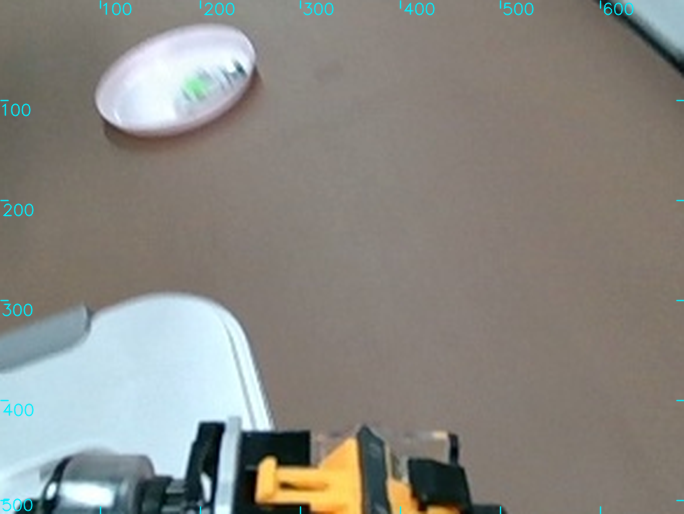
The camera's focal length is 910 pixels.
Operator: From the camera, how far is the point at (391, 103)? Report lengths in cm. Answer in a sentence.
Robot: The point at (391, 103) sits 89.8 centimeters from the camera.
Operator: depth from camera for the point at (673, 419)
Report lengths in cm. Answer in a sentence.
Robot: The point at (673, 419) has a depth from the camera of 58.4 centimeters.
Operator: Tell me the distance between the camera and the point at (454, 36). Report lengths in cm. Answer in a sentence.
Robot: The camera sees the point at (454, 36) at a depth of 95.7 centimeters.
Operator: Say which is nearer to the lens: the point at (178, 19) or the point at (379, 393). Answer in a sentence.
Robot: Comparing the point at (178, 19) and the point at (379, 393), the smaller distance from the camera belongs to the point at (379, 393).
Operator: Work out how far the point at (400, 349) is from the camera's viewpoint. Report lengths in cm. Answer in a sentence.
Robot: In this image, the depth of the point at (400, 349) is roughly 67.8 centimeters.
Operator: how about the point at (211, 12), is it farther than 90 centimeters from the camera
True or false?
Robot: true
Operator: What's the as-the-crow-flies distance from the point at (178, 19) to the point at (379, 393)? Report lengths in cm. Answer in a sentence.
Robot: The point at (178, 19) and the point at (379, 393) are 66.6 centimeters apart.
